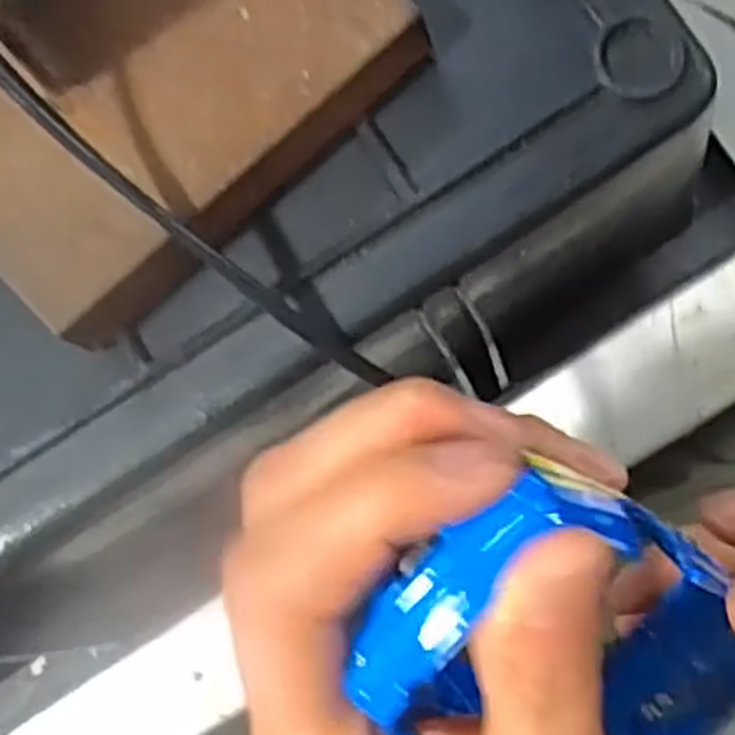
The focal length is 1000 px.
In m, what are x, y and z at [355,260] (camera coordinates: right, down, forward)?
(-0.001, -0.023, 0.225)

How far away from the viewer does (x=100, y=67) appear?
22.4 cm

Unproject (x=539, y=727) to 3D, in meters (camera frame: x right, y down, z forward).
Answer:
(0.026, 0.055, 0.147)

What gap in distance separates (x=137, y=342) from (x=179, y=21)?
68mm

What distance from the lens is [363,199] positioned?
0.228m

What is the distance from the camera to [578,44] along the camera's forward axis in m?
0.222

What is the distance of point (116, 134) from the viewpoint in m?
0.221

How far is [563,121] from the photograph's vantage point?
221mm

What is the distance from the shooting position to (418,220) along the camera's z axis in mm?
223

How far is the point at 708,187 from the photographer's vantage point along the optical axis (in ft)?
0.972

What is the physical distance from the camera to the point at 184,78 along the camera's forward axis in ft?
0.726

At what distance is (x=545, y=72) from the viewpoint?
0.224 meters

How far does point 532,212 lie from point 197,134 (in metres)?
0.072

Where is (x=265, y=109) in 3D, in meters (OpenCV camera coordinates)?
(-0.019, -0.053, 0.217)
